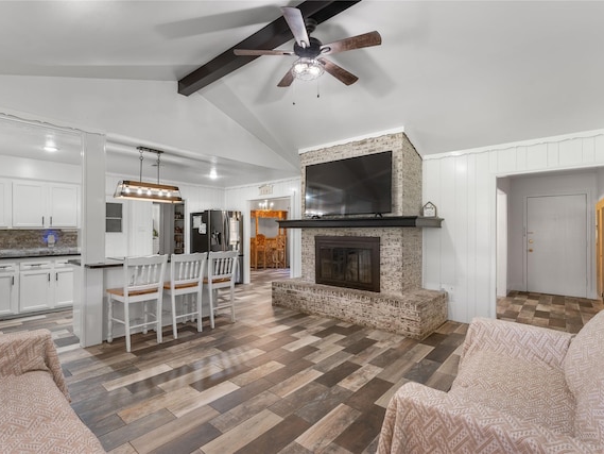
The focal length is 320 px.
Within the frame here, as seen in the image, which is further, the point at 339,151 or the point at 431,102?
the point at 339,151

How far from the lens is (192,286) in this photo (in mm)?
3897

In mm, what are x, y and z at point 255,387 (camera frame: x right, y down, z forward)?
(-377, 1286, 2585)

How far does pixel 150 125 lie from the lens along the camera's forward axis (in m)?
3.97

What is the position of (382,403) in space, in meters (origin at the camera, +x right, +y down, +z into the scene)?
(0.59, 1.29, 2.39)

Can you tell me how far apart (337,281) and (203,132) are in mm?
2931

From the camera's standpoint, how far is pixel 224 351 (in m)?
3.31

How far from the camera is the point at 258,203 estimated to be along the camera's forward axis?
10950mm

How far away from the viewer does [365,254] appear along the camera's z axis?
15.3 feet

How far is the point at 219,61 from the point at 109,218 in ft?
14.3

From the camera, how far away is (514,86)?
133 inches

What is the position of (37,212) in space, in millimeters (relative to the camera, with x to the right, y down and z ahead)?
(-4316, -242, 5141)

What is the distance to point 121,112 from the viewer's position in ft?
12.2

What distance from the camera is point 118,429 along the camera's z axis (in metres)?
2.03

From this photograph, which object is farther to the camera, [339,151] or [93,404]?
[339,151]

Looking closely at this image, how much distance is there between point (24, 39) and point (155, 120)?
1.59 m

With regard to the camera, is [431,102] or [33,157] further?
[33,157]

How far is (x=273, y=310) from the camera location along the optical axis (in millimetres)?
4969

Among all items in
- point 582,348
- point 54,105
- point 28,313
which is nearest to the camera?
point 582,348

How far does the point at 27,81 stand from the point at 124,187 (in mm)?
1639

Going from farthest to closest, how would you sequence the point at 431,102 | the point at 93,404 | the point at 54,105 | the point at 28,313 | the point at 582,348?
the point at 28,313, the point at 431,102, the point at 54,105, the point at 93,404, the point at 582,348

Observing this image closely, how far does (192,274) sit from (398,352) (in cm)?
264

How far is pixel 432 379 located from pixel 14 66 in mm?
4572
